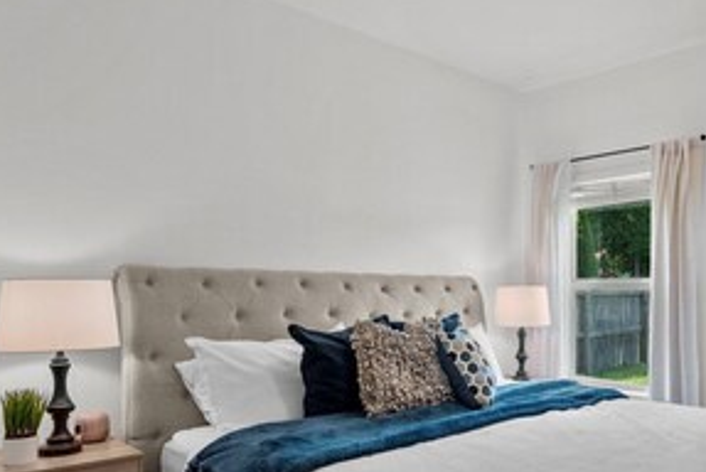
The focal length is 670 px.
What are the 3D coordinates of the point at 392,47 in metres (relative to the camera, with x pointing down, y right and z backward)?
(-1.10, 0.27, -4.09)

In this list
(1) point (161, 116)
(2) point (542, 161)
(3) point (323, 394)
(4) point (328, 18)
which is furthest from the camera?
(2) point (542, 161)

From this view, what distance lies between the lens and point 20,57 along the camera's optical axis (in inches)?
114

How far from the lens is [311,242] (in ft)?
11.9

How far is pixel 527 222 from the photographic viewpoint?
460 cm

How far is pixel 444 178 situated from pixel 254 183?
1.33 m

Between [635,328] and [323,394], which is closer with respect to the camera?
[323,394]

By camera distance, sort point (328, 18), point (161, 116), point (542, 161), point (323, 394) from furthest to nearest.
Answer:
point (542, 161) > point (328, 18) > point (161, 116) > point (323, 394)

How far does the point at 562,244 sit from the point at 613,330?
0.68m

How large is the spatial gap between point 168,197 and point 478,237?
2.06 m

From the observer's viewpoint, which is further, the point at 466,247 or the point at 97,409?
the point at 466,247

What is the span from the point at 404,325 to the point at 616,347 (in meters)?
1.87

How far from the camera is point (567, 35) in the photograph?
3745 millimetres

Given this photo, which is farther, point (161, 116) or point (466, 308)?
point (466, 308)

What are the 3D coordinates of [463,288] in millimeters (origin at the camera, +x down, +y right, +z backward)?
(334, 712, -4099)

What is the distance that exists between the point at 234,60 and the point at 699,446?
8.80ft

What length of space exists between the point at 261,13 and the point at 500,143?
1.87 metres

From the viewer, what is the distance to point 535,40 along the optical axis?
152 inches

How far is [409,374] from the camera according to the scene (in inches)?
107

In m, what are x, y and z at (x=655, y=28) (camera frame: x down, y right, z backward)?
(-1.14, 1.67, -3.53)

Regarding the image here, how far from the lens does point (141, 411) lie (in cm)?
279

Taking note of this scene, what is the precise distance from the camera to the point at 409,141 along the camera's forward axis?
162 inches

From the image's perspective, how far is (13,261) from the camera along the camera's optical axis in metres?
2.79
